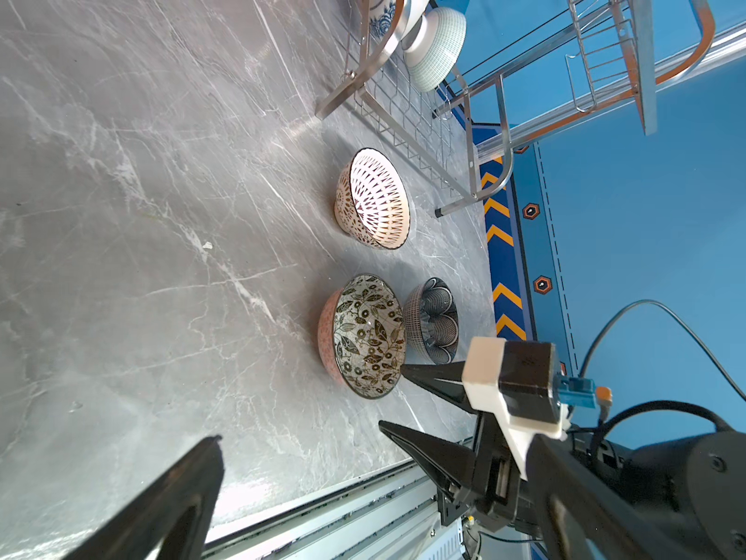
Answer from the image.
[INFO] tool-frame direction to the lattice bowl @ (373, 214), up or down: down
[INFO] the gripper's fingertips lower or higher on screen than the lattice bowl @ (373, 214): lower
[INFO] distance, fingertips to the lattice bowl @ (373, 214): 34 cm
